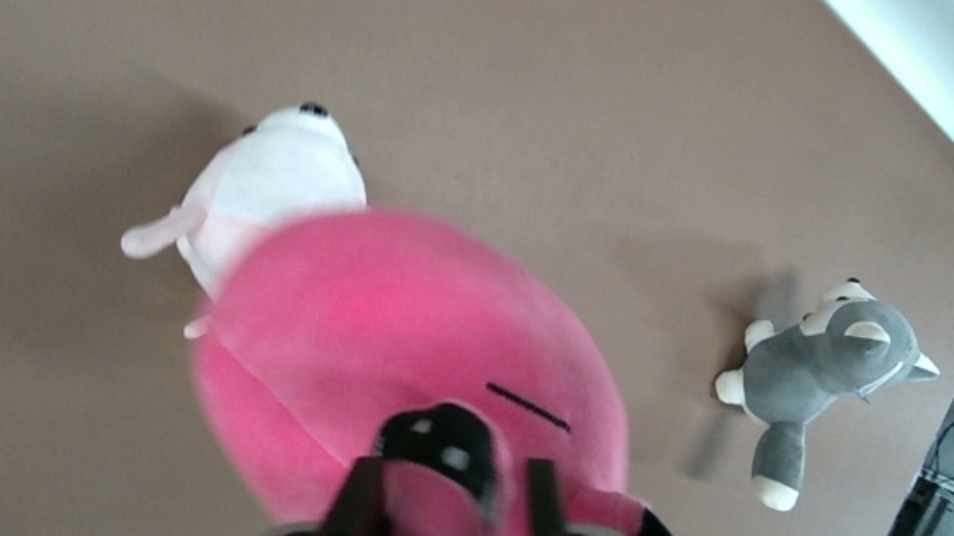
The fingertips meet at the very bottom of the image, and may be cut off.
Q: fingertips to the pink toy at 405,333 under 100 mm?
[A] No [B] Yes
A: B
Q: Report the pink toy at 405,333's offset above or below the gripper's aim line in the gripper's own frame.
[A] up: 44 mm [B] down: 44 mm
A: A
